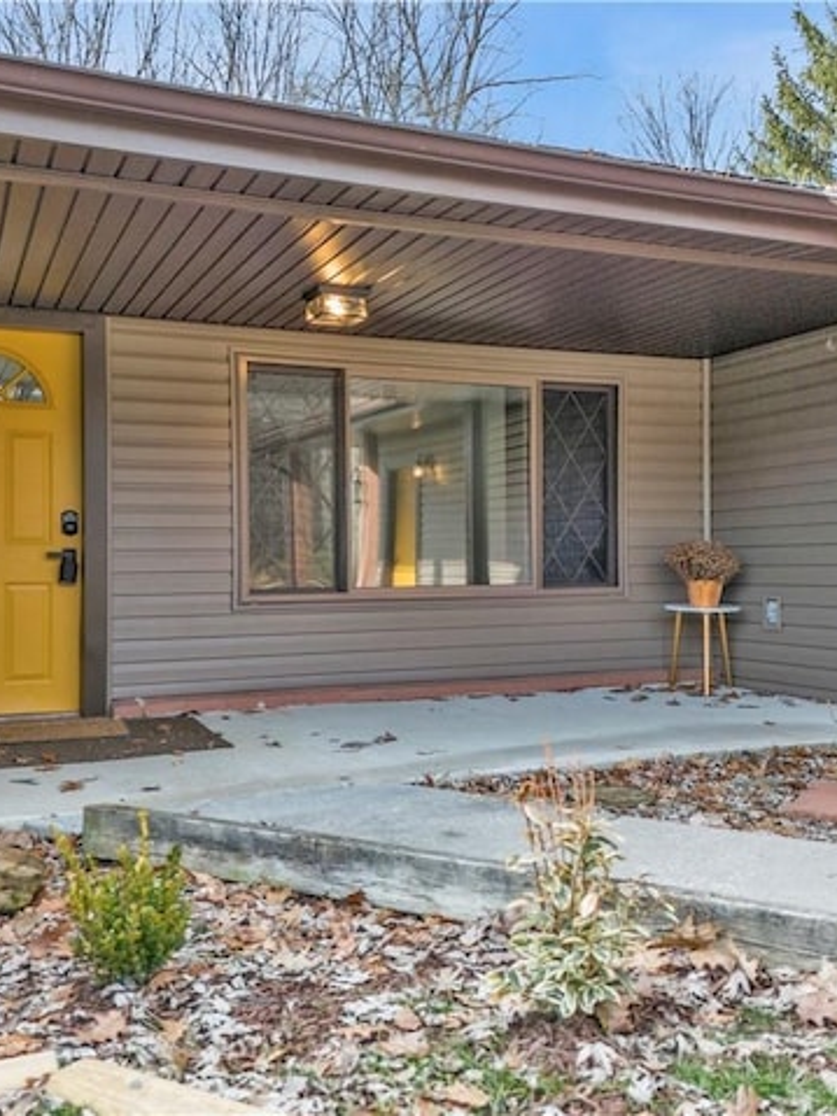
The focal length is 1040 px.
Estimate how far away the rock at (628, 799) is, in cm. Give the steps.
Edge pixels: (596, 799), (653, 799)
Real size ≈ 21.1 cm
Size in pixels = 653 - 596 = 57 px
Distance = focal length * real size / size in pixels = 1040 * 21.1 / 57 = 385.0 cm
